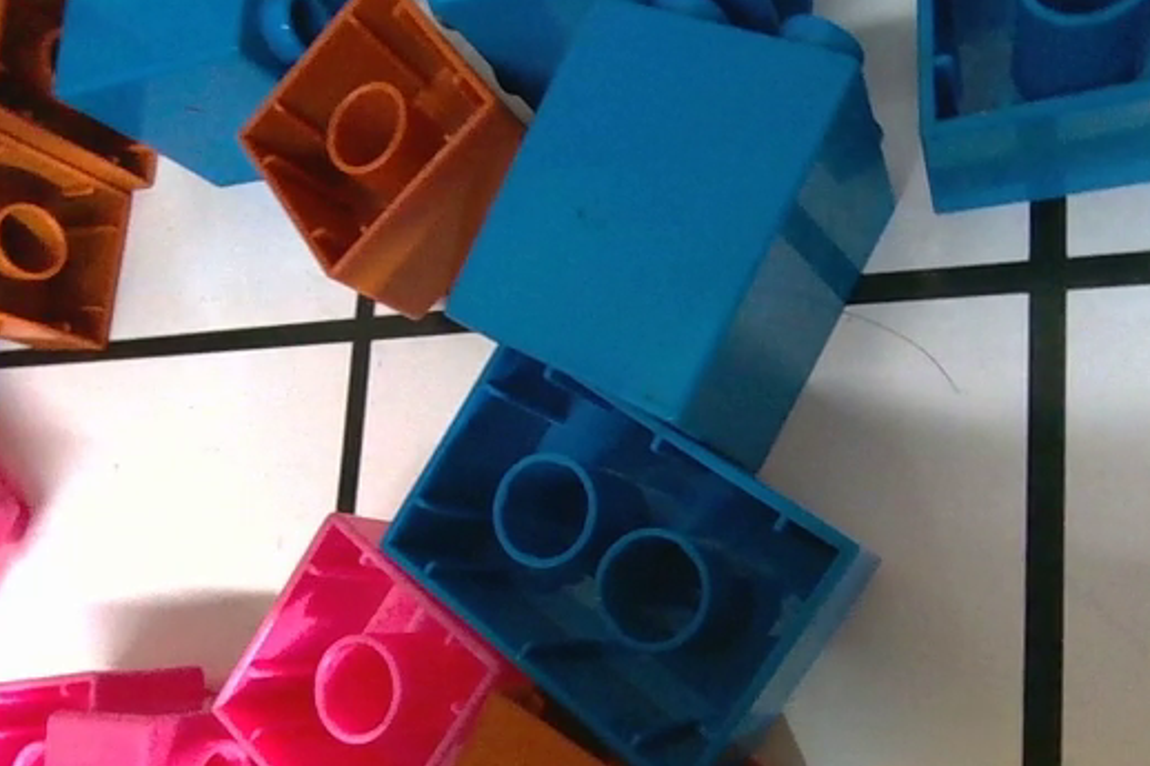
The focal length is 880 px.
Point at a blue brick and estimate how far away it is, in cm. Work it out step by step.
Position in the image: (691, 212)
Opposite edges: (601, 390), (776, 39)
Size in the image = sqrt((776 - 601)^2 + (390 - 39)^2) = 392 px
Physical size: about 3.8 cm
Depth = focal length * physical size / size in the image = 880 * 3.8 / 392 = 8.5 cm
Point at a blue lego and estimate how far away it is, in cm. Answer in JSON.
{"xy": [1077, 74], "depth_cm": 9.1}
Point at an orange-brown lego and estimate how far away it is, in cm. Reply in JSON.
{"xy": [380, 140], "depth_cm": 12.2}
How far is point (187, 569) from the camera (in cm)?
15.2
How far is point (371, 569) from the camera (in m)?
0.117
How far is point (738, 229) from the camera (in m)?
0.084
